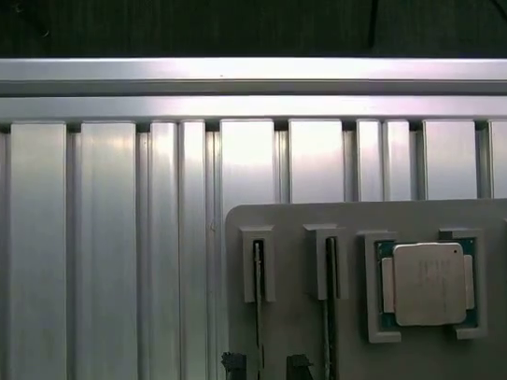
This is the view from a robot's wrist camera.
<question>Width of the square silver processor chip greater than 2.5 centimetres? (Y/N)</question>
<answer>Y</answer>
